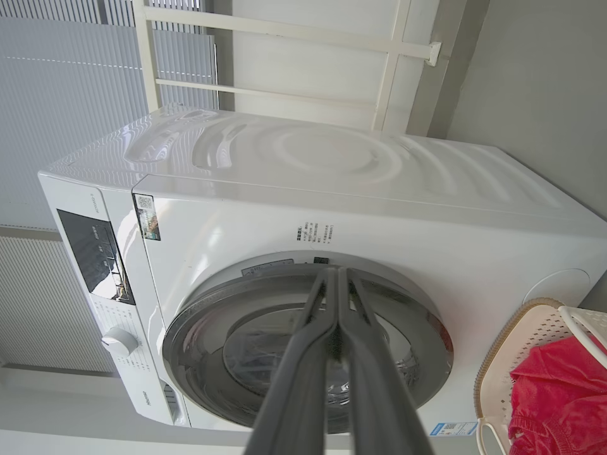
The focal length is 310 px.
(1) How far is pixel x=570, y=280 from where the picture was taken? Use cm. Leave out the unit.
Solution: 41.2
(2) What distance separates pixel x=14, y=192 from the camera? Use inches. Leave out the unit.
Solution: 55.1
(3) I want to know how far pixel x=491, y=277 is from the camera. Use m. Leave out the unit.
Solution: 0.420
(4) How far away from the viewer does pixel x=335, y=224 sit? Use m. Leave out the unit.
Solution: 0.392
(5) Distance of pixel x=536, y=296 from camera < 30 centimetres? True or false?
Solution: false
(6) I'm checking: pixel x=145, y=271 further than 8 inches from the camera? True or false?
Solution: true
